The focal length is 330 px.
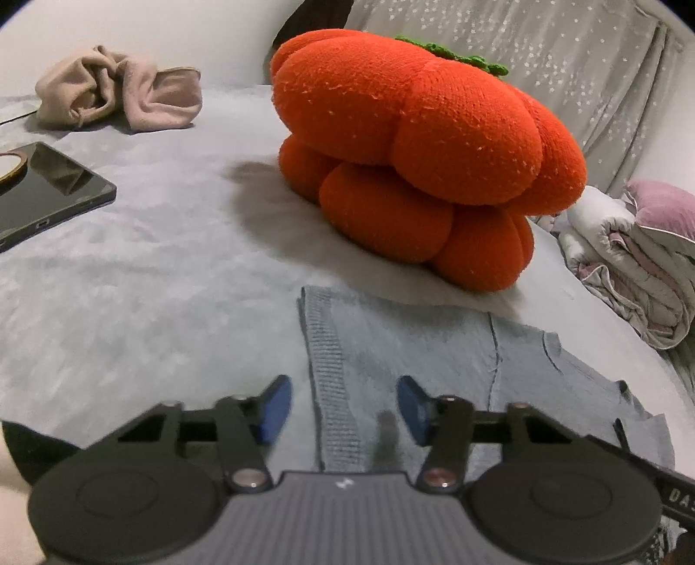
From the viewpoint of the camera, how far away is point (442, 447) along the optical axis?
7.1 centimetres

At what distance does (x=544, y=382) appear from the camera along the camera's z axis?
24.7 cm

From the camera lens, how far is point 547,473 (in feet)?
0.17

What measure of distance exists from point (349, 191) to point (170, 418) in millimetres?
257

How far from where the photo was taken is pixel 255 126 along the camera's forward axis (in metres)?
0.55

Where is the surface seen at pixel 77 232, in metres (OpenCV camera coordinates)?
(-0.188, -0.052, 0.171)

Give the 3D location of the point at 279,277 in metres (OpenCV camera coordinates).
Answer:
(-0.043, -0.019, 0.222)

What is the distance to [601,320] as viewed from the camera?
50.9 centimetres

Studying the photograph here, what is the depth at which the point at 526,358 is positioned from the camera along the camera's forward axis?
0.873 ft

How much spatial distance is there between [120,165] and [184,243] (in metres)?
0.17

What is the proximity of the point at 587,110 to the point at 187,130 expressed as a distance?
7.363ft

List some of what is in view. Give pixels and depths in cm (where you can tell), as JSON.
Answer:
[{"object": "dark phone", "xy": [44, 187]}, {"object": "big orange pumpkin cushion", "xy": [413, 152], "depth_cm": 21.7}, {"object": "beige garment", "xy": [117, 94], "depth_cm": 33.4}]

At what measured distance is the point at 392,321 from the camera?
0.752 ft

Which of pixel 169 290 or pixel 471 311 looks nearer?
pixel 169 290

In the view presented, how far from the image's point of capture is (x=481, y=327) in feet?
0.90

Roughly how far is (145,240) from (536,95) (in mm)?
2224

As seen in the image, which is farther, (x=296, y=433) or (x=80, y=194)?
(x=80, y=194)

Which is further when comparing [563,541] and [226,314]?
[226,314]
